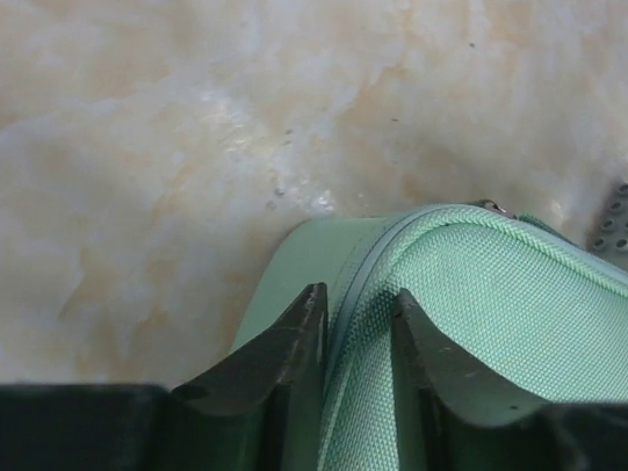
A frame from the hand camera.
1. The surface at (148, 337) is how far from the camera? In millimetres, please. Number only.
205
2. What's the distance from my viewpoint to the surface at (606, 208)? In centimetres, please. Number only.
33.7
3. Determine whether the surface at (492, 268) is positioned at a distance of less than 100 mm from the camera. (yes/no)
no
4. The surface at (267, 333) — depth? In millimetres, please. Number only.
105
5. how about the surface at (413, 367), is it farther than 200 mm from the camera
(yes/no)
no
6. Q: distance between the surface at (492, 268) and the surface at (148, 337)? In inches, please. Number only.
5.3
